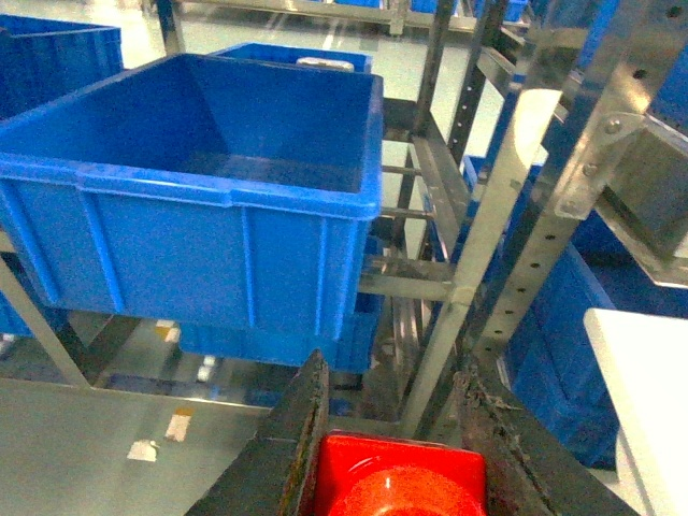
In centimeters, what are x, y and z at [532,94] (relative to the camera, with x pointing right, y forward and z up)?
(16.6, 39.3, 15.9)

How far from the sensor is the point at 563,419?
0.641 m

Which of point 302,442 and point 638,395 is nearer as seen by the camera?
point 302,442

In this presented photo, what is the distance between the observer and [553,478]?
2.52 inches

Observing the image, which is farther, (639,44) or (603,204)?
(603,204)

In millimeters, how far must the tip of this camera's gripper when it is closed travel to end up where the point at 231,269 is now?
312

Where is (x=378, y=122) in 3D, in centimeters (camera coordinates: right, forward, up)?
(3.2, 51.2, 17.3)

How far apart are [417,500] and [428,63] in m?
1.119

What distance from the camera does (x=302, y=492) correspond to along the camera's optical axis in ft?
0.238

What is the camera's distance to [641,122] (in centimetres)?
43.0

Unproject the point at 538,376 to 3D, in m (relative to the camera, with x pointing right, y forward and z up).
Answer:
(0.309, 0.715, -0.184)

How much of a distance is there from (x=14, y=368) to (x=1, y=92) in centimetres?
53.2

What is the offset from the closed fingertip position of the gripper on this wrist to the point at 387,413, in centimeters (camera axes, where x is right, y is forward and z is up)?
(6.5, 80.1, -28.6)

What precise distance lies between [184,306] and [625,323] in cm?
46.6

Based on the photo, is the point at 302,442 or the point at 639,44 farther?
the point at 639,44

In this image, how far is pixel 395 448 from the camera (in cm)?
8.2

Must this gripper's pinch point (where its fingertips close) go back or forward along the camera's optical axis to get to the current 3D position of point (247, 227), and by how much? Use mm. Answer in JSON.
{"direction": "forward", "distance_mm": 255}

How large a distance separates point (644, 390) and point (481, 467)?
16.58 inches

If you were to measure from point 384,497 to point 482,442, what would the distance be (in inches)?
0.89

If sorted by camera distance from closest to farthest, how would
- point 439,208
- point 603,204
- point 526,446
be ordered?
1. point 526,446
2. point 603,204
3. point 439,208

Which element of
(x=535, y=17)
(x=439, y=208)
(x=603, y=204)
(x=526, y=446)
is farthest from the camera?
(x=439, y=208)

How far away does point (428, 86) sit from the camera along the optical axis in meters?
1.064

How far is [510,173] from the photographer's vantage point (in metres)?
0.450

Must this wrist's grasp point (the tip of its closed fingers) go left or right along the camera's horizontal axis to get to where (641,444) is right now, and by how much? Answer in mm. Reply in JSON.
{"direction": "right", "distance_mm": 248}

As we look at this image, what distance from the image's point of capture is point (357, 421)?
0.859 metres

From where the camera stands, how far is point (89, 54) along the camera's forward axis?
97.2cm

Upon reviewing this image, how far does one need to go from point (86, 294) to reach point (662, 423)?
55.7 cm
